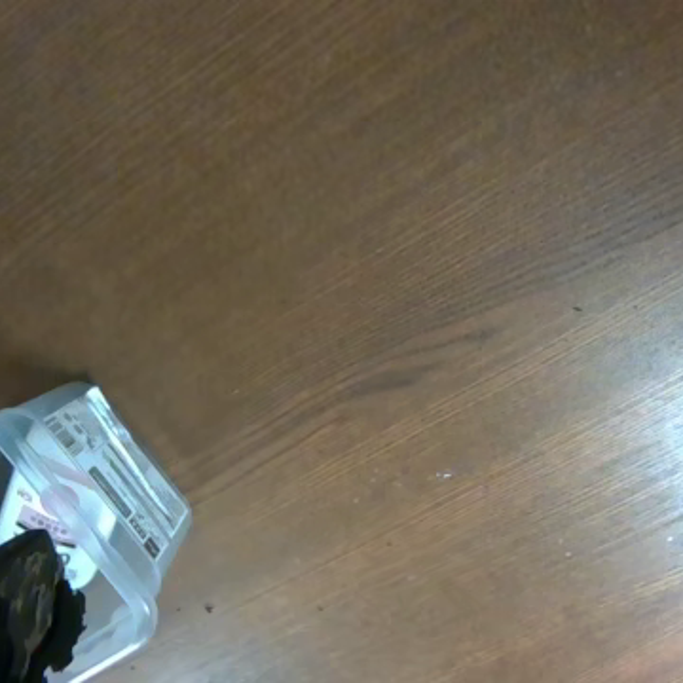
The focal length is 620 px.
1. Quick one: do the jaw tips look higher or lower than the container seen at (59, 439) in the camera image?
Lower.
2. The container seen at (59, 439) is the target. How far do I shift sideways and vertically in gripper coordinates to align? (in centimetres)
14.5 cm left / 9.8 cm down.
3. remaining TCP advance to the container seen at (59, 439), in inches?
7.1 in.
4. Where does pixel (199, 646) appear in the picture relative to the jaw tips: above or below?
Below.
